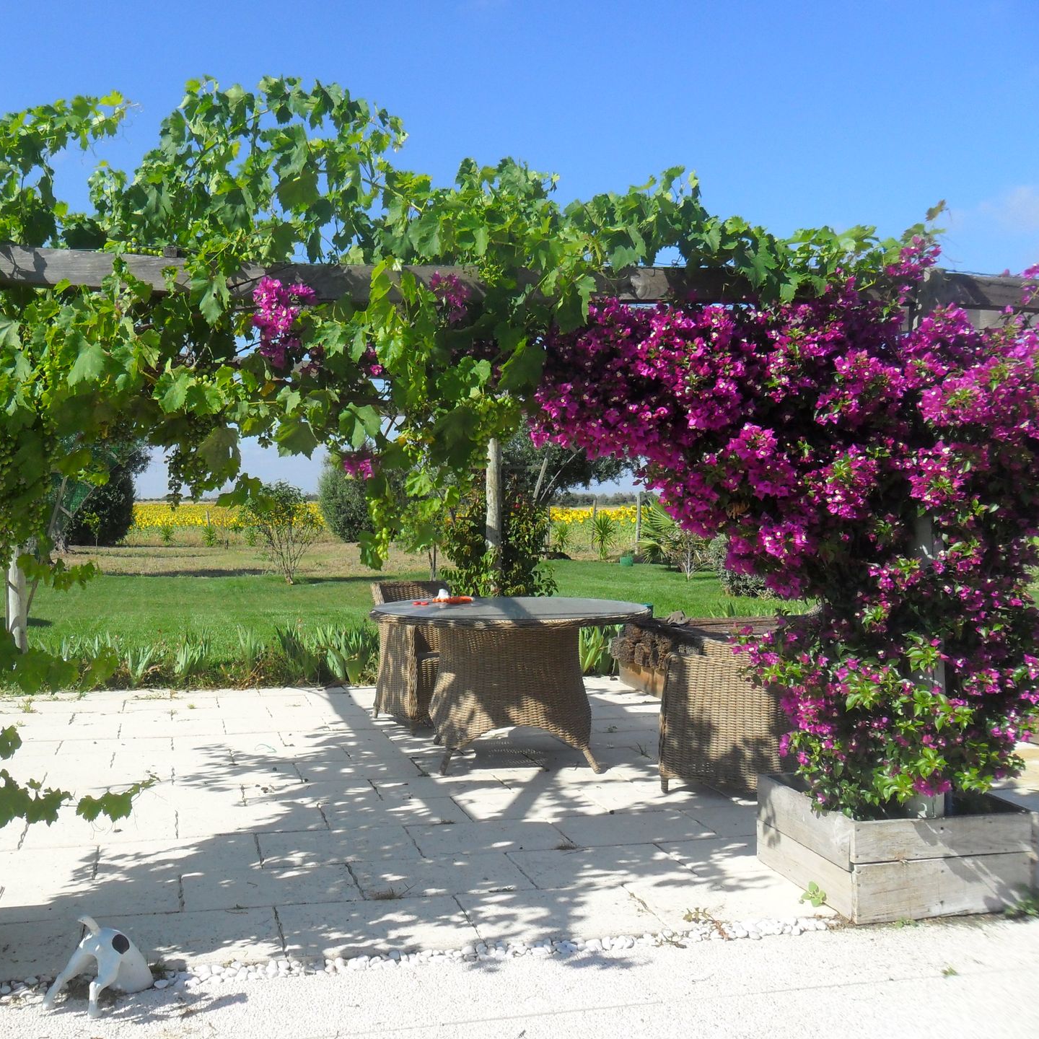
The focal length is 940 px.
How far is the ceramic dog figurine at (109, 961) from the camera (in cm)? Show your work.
Edges: (87, 915), (46, 1009)
Physical span ≈ 27.8 cm
Span in the image = √((87 - 46)² + (1009 - 915)²) = 103 px
Depth = focal length · physical span / span in the image = 940 · 27.8 / 103 = 253.7 cm
